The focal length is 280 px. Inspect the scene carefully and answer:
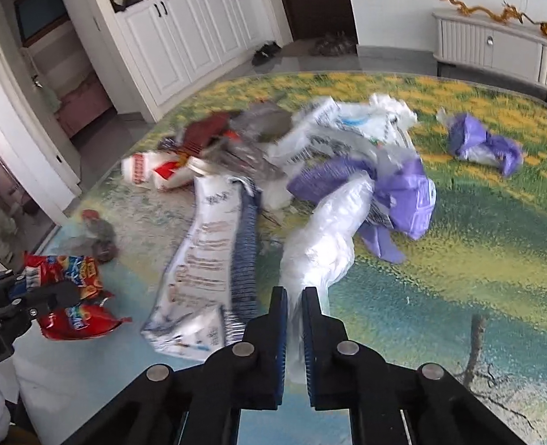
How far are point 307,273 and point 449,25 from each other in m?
1.562

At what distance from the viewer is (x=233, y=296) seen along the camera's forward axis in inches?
6.03

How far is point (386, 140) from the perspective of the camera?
184 millimetres

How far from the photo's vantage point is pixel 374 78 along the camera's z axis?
12.88 inches

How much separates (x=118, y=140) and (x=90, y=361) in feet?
7.452

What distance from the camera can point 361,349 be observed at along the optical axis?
0.246 feet

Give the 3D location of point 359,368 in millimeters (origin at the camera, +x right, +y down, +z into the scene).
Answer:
(23, 41, 66)

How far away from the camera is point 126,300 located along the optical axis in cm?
19.1

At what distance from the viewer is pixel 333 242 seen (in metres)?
0.129

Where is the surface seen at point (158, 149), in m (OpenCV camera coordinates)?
(-0.123, -0.077, 0.267)

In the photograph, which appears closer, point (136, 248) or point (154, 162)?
point (136, 248)

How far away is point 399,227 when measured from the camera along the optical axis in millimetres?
133

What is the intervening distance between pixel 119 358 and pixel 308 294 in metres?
0.152

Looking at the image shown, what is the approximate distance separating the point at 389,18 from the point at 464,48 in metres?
0.597

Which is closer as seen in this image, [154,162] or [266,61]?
[154,162]

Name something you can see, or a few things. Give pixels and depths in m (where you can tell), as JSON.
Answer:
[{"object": "purple bag", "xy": [405, 192], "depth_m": 0.126}, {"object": "clear-white plastic bag", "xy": [333, 227]}]

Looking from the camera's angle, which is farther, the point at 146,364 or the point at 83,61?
the point at 83,61

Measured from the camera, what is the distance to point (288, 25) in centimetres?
231.0
